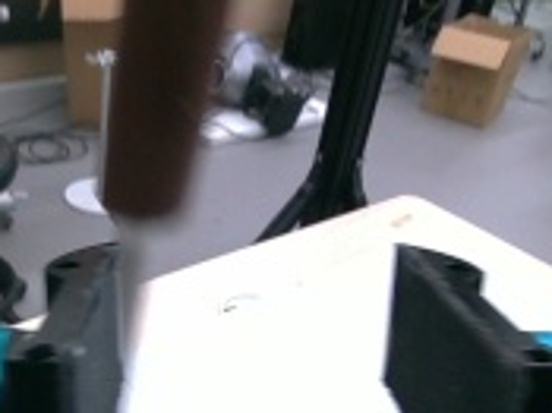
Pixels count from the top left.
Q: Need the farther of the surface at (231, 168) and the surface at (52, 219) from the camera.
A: surface at (231, 168)
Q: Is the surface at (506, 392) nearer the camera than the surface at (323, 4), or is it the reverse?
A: surface at (506, 392)
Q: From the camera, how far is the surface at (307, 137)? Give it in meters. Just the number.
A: 2.68
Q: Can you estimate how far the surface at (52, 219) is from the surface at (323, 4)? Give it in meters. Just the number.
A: 1.87
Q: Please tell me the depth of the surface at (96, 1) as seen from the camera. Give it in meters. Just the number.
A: 2.07
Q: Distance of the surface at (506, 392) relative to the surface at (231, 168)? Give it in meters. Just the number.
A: 2.25
